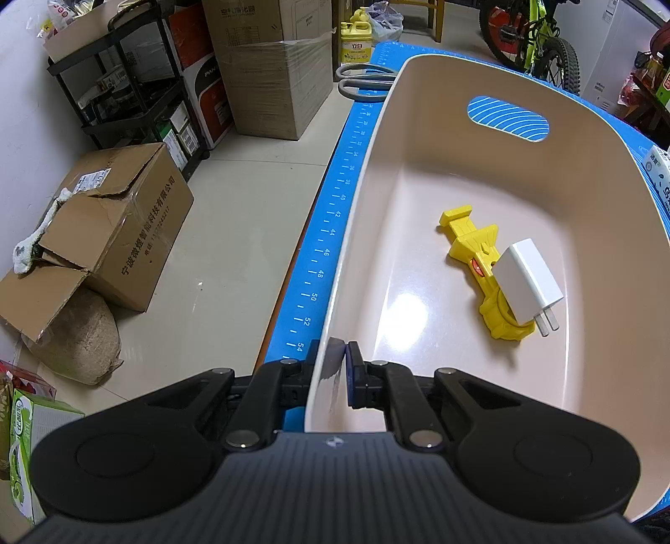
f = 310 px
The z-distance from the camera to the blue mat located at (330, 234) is 25 cm.
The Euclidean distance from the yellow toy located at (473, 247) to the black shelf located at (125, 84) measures 95 cm.
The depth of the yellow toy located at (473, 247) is 22 cm.
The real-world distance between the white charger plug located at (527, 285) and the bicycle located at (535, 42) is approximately 111 cm.
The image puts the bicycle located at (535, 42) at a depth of 68 cm.
